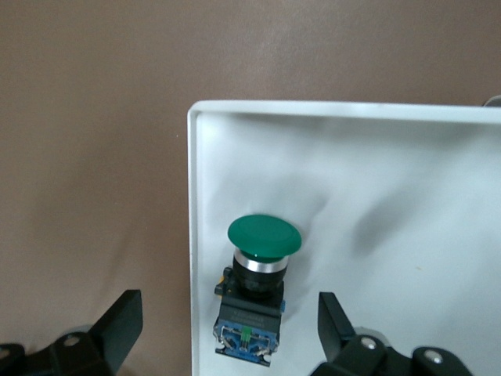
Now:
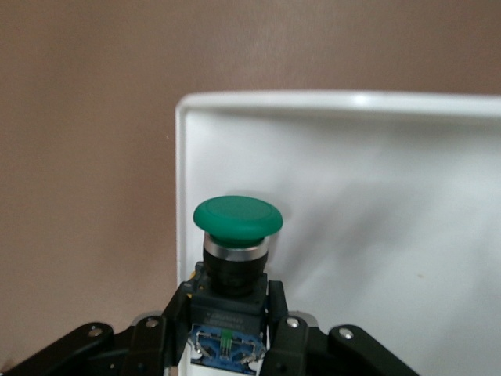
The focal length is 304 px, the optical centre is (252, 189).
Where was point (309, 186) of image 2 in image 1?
[314, 182]
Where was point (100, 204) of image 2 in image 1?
[114, 201]
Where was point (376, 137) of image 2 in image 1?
[378, 134]
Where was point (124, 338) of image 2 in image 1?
on the gripper
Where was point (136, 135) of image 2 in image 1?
[147, 134]
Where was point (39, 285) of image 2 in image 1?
[57, 277]
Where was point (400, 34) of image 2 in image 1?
[402, 34]
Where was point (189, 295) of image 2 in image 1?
on the gripper
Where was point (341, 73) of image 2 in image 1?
[345, 72]
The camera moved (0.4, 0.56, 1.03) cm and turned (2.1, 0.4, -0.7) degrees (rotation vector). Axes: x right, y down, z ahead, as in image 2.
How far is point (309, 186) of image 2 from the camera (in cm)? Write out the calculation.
Match in image 1: (314, 182)
Lens distortion: small
With the camera's turn undone = (314, 182) rotated by (-2.1, -0.4, 0.7) degrees = (312, 194)
Disparity in y = 194 - 186 = 8 px, too small to triangulate
Depth ~ 20.9 cm
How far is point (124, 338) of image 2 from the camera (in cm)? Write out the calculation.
Match in image 1: it moves with the camera, so can't triangulate
Depth ~ 11.4 cm
